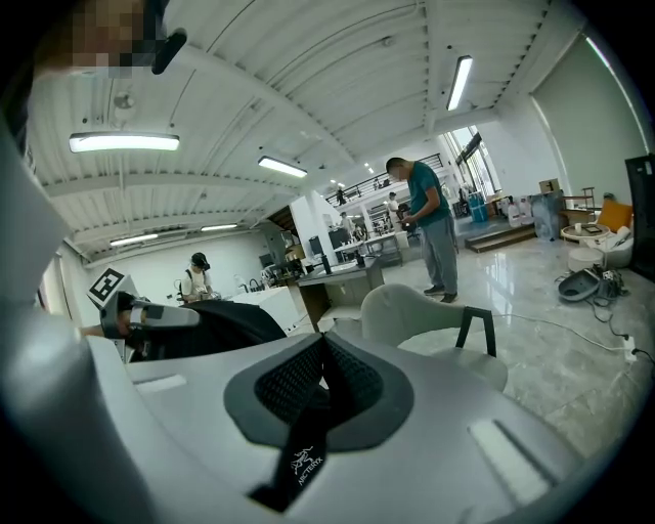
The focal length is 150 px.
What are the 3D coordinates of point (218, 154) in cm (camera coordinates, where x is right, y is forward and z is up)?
(-163.4, 189.3, 162.4)

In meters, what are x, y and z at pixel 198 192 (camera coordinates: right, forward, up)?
(-2.636, 2.619, 1.365)

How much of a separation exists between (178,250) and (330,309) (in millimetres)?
5157

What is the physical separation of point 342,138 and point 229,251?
4834 mm

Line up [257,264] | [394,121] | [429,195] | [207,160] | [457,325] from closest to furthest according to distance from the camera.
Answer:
[457,325] → [429,195] → [207,160] → [394,121] → [257,264]

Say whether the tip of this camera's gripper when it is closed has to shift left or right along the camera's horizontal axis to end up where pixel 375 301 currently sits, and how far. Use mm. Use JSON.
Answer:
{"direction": "right", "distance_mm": 233}

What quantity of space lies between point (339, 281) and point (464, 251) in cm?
300.5

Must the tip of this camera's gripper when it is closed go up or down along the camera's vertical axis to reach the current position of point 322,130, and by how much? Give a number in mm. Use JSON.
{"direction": "up", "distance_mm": 2164}

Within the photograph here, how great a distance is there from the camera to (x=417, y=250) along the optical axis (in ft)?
11.087

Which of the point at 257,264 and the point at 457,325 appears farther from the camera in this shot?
the point at 257,264

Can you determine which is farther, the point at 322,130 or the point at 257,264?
the point at 257,264

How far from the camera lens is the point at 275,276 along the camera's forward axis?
5194 mm

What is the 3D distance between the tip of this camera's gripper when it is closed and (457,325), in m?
0.786

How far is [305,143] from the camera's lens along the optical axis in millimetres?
2483

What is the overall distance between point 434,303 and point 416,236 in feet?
14.685

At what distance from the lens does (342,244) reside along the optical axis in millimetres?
4396

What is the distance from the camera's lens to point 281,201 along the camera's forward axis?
182.44 inches

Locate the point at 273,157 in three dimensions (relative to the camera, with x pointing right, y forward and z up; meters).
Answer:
(-0.931, 2.582, 1.911)

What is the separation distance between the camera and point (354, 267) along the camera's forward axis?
1.383 m

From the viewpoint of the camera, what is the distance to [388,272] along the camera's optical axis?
10.668 feet

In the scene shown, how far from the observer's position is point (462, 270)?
6.339 feet

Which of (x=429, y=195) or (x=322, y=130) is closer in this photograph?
(x=429, y=195)

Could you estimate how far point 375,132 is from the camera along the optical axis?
8.526 feet

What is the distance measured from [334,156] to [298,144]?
107.2cm

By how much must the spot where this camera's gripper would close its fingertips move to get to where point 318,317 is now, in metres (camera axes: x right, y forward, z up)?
(-0.040, 1.647, -0.658)

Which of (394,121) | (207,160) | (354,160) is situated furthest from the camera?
(354,160)

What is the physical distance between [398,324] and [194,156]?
120.67 inches
